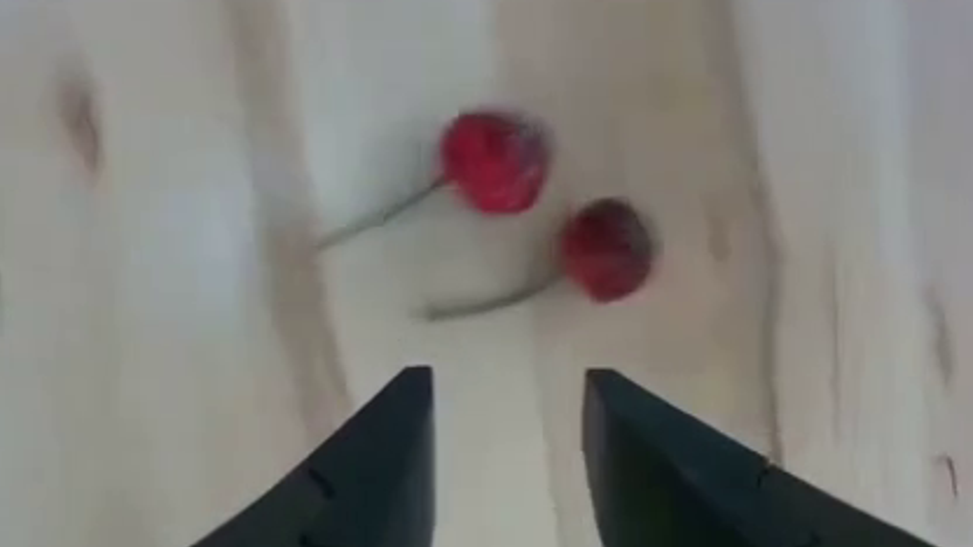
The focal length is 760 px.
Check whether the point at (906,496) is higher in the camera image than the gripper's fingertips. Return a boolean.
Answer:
False.
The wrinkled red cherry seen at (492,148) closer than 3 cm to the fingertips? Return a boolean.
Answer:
false
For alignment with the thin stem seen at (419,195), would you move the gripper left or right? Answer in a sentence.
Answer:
To reach the thin stem seen at (419,195), the hand has to go left.
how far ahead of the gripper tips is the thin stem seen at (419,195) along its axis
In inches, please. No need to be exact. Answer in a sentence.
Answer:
The axial distance from the jaws to the thin stem seen at (419,195) is 3 in.
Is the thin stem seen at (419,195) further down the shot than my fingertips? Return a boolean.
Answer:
False.
